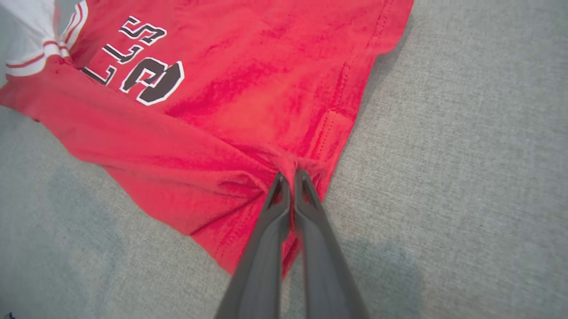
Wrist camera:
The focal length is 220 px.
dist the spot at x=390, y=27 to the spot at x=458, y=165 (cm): 9.5
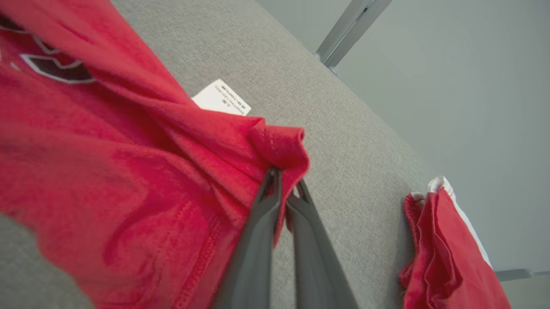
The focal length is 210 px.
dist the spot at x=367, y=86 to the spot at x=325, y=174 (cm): 51.7
